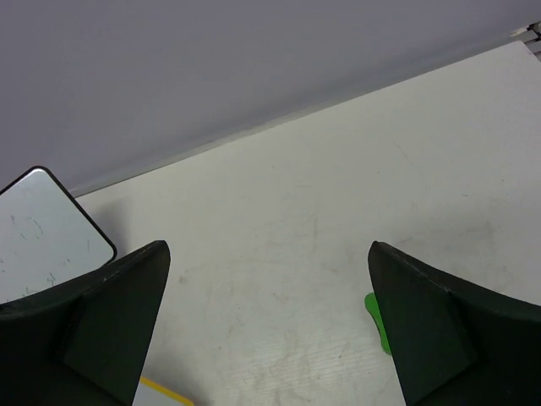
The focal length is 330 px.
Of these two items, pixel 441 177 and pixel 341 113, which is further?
pixel 341 113

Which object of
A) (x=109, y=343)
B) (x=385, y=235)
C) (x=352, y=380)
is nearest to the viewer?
(x=109, y=343)

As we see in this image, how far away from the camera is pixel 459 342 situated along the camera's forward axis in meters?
0.077

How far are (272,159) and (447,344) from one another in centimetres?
52.5

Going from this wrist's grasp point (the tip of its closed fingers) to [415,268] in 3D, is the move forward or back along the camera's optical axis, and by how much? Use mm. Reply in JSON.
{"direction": "back", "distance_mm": 45}

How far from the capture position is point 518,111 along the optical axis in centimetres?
46.9

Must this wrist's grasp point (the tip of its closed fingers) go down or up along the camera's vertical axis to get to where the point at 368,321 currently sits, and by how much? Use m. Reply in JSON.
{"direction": "down", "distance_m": 0.130}

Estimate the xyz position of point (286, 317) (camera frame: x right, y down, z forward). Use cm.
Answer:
(2.5, 15.7, 45.1)

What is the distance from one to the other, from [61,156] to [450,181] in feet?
2.338

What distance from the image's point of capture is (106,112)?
59.1 cm

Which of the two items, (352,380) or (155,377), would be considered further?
(155,377)

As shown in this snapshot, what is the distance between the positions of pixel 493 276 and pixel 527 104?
10.38 inches

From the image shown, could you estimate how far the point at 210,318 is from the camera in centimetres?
49.1

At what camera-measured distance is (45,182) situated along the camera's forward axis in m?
0.567

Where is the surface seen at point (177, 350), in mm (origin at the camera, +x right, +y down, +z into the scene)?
(-134, 218, 485)

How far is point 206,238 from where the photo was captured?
0.563m

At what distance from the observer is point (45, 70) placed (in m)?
0.506

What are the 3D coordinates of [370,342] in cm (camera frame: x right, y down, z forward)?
(12.3, 17.0, 40.0)

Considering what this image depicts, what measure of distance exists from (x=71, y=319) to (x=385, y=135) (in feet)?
1.731

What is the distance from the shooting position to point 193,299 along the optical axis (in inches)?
20.36

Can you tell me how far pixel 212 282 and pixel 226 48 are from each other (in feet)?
1.189

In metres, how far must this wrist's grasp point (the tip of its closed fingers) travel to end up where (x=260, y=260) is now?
0.364

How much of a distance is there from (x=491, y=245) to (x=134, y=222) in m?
0.583

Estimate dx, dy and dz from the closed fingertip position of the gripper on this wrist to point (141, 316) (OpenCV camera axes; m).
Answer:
(-0.042, 0.022, -0.031)

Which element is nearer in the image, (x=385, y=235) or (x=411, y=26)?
(x=385, y=235)

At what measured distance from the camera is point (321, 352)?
0.414 meters

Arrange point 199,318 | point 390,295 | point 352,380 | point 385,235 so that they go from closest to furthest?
point 390,295
point 352,380
point 385,235
point 199,318
